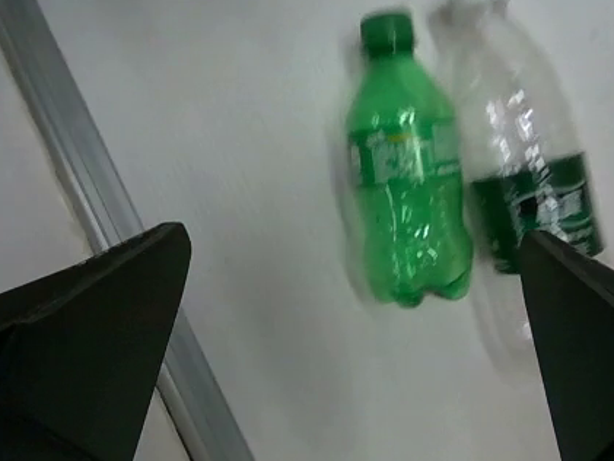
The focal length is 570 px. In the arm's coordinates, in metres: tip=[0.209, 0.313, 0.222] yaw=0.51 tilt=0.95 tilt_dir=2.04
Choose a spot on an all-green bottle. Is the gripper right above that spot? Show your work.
All-green bottle: pixel (409, 193)
Spot straight below the gripper: (347, 225)
Gap right in the picture ≈ 0.032 m
Gap up in the picture ≈ 0.019 m
Picture right, in the arm's axes = (cos(yaw), sin(yaw)) = (cos(0.51), sin(0.51)) = (0.873, 0.488)
Picture up, in the arm's axes = (-sin(yaw), cos(yaw)) = (-0.488, 0.873)
Move = gap right * picture right + gap up * picture up = 0.032 * (0.873, 0.488) + 0.019 * (-0.488, 0.873) = (0.019, 0.032) m
Goal = tip + move = (0.209, 0.313) + (0.019, 0.032) = (0.228, 0.345) m
Distance to move = sqrt(0.019^2 + 0.032^2) = 0.037 m
Lined up (within 0.02 m)? 0.037 >= 0.02, so no
